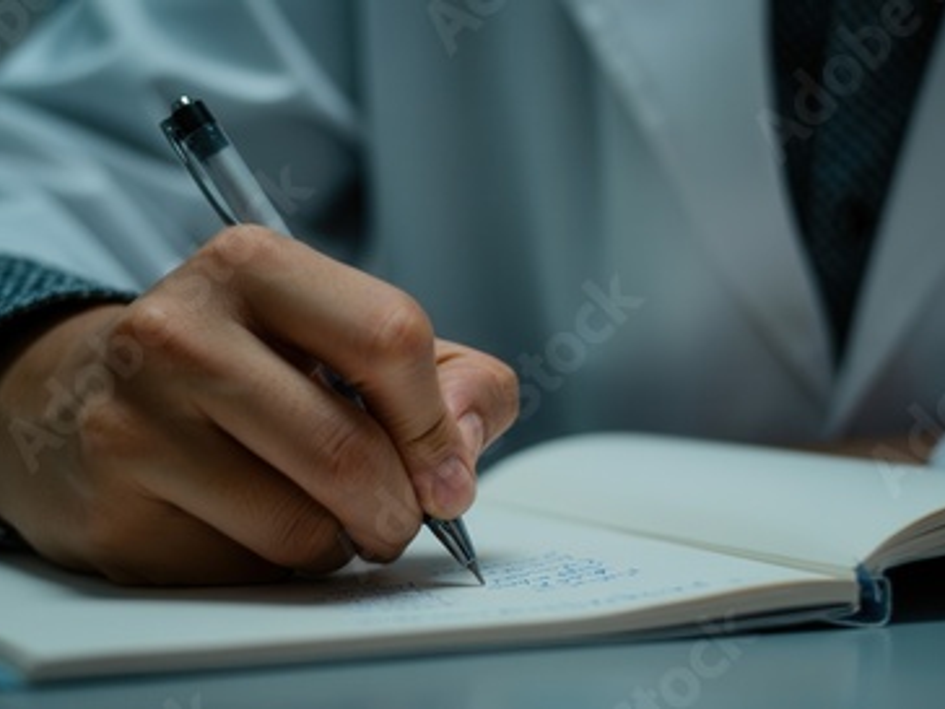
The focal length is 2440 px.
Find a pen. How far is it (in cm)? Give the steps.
Pixel: (253, 206)
Edge pixels: (175, 102), (481, 580)
Apparent size = √((481 - 175)² + (580 - 102)²) = 568 px
Real size ≈ 13.0 cm
Distance from the camera = focal length · real size / apparent size = 2440 · 13.0 / 568 = 55.8 cm
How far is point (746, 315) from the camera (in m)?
0.83
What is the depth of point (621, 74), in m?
0.81
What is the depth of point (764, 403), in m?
0.84
